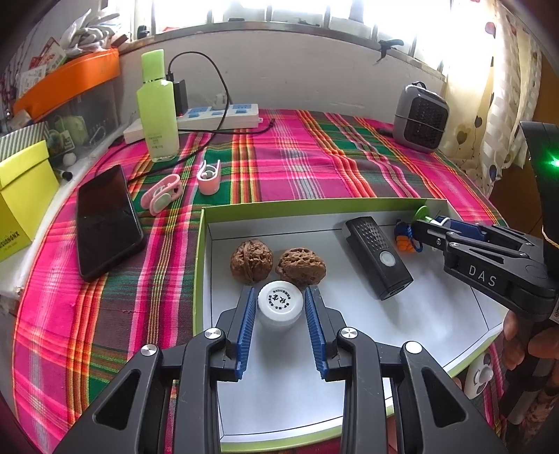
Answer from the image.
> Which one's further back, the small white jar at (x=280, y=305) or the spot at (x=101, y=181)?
The spot at (x=101, y=181) is further away.
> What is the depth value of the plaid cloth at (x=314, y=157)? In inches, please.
Roughly 10in from the viewpoint.
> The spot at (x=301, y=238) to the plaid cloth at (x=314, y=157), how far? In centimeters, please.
I'd say 14cm.
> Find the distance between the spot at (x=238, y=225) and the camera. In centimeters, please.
Estimated at 16cm.
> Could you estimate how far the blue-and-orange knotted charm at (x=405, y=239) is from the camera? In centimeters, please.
I'd estimate 16cm.
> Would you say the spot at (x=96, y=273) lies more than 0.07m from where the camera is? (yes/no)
yes
